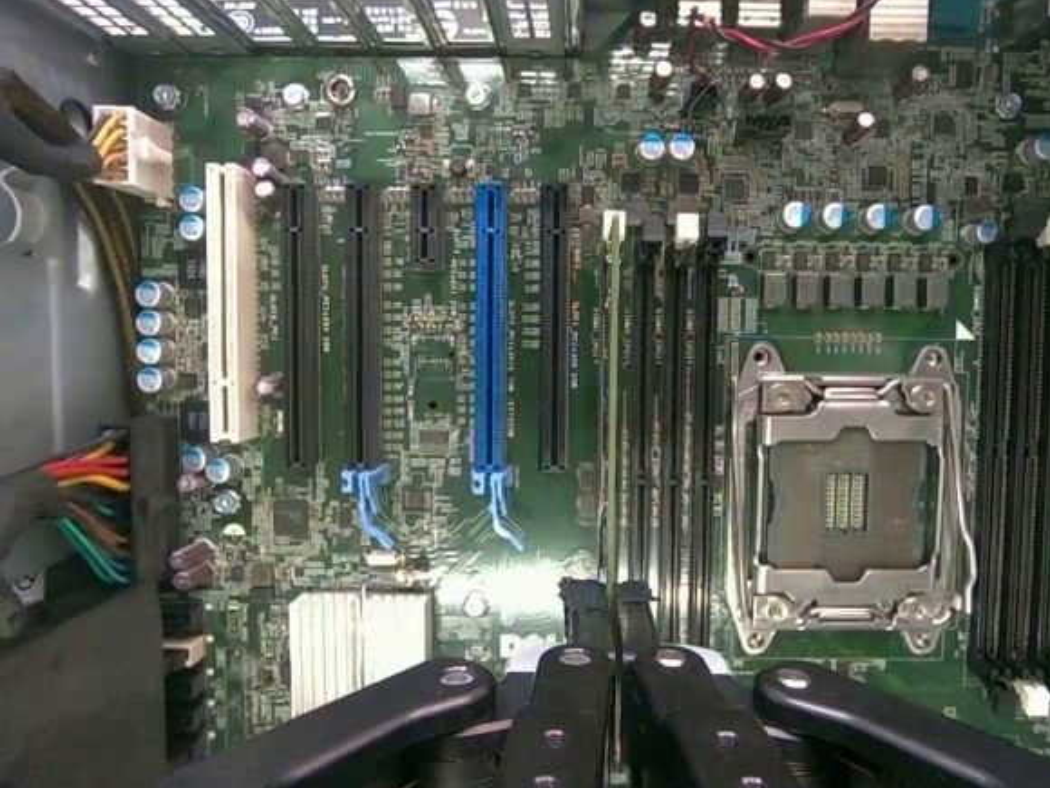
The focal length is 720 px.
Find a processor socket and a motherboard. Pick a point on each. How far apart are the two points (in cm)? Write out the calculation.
Processor socket: pixel (846, 506), depth: about 23.2 cm
Motherboard: pixel (661, 317), depth: about 23.0 cm
Offset in the image plane: about 8.6 cm
Depth offset = 23.2 - 23.0 = 0.2 cm
Distance = sqrt(offset in the image plane^2 + depth offset^2) = sqrt(8.6^2 + 0.2^2) = 8.6 cm
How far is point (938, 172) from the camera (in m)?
0.23
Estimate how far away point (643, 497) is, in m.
0.23
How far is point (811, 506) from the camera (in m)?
0.23
